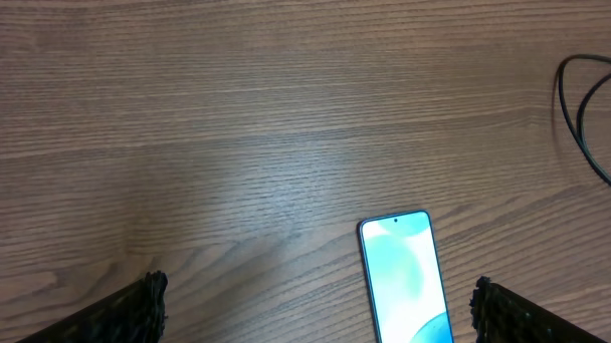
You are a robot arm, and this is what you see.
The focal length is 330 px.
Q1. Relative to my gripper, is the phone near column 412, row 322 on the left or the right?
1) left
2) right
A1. 2) right

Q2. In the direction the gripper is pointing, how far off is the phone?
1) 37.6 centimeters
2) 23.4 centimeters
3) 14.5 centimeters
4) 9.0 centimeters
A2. 3) 14.5 centimeters

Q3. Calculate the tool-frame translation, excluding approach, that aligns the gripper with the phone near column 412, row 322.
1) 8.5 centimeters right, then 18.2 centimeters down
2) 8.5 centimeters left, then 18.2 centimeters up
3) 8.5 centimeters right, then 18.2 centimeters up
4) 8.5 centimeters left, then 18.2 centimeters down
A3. 1) 8.5 centimeters right, then 18.2 centimeters down

